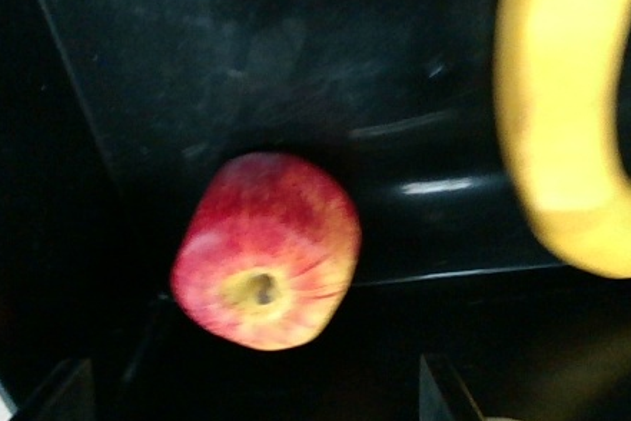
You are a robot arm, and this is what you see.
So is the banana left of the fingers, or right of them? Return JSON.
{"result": "right"}
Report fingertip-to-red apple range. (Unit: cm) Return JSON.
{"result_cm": 3.9}
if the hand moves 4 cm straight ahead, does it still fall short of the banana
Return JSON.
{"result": false}
